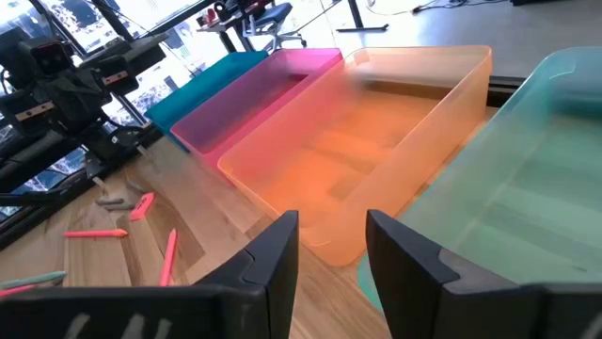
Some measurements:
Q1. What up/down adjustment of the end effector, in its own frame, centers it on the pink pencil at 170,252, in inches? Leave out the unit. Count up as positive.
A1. -6.5

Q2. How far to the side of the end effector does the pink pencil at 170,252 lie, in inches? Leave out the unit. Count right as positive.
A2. -6.9

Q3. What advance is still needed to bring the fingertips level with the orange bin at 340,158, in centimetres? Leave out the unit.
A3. 25.3

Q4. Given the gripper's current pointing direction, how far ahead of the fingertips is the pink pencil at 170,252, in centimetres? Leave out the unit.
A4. 21.1

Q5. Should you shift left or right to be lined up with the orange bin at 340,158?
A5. right

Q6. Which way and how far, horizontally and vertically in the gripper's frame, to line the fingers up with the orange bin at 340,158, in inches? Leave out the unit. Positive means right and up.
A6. 1.1, -2.4

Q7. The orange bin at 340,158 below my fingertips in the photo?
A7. no

